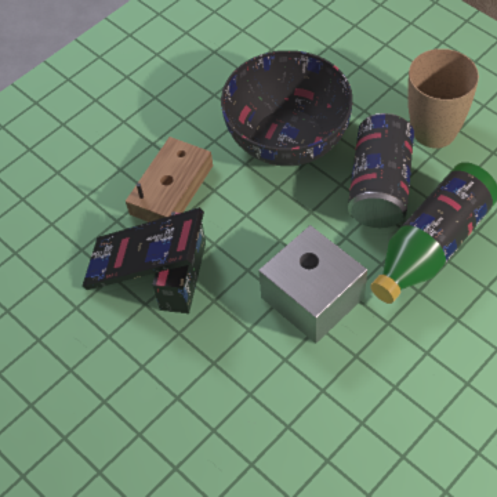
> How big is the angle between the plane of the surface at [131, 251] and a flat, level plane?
roughly 33 deg
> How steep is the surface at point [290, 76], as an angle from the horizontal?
roughly 65 deg
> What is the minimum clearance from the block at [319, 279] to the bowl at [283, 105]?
roughly 4 in
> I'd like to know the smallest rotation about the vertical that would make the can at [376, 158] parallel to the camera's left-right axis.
roughly 80 deg
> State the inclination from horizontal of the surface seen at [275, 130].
roughly 0 deg
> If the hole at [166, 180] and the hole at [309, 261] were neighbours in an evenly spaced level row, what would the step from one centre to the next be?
roughly 8 in
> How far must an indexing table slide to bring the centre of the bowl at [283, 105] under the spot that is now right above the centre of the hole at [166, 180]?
roughly 6 in
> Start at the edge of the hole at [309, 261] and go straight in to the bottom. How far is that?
roughly 1 in
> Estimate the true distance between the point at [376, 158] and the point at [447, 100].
roughly 4 in
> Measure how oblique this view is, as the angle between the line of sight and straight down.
roughly 33 deg
